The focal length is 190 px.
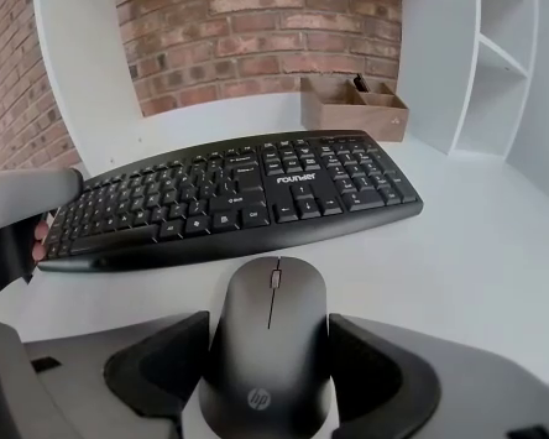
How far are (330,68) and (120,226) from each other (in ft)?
1.985

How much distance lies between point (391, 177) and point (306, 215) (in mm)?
106

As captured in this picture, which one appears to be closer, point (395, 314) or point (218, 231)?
point (395, 314)

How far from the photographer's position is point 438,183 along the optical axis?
223mm

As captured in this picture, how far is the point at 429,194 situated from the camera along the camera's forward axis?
203 millimetres

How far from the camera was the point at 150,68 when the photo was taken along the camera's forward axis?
0.375m

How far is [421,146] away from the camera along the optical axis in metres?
0.334

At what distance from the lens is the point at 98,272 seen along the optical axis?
13.7cm

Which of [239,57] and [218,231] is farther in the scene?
[239,57]

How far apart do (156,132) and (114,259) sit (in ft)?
1.410

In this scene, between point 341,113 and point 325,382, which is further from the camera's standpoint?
point 341,113

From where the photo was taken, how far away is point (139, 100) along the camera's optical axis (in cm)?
42.5

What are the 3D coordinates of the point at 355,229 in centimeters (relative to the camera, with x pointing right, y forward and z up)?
(7.0, 15.4, -0.8)

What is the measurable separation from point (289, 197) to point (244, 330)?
113mm

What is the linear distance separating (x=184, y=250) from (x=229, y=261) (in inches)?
1.47

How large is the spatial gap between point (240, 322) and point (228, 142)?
0.663 ft

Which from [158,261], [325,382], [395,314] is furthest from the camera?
[158,261]

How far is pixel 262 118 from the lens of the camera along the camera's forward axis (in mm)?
447

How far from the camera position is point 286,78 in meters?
0.451

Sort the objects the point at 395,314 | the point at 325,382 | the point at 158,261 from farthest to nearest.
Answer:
1. the point at 158,261
2. the point at 395,314
3. the point at 325,382

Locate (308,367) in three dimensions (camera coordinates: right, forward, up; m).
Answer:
(0.016, 0.070, -0.067)

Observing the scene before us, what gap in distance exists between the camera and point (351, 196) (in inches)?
6.32

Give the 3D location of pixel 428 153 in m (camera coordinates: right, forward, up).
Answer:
(0.308, 0.305, 0.132)
